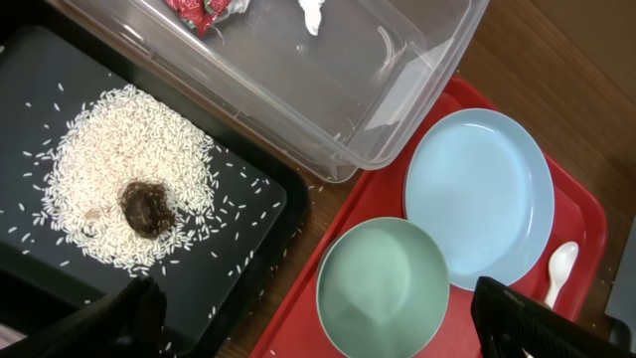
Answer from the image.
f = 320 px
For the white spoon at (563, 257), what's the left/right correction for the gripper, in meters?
0.280 meters right to line up with the white spoon at (563, 257).
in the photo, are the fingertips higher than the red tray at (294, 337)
Yes.
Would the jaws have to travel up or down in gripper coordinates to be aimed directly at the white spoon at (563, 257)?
In the gripper frame, the vertical direction toward the white spoon at (563, 257) is down.
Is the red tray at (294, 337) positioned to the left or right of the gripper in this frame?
Should be left.
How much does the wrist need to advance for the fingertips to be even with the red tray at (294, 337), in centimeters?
Around 12.4 centimeters forward.
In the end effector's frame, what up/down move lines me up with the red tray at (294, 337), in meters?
For the arm to point straight at the red tray at (294, 337), its up/down shift in the gripper's frame is 0.179 meters down.
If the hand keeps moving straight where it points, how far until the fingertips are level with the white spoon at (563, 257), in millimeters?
Roughly 218 millimeters ahead of the tips.
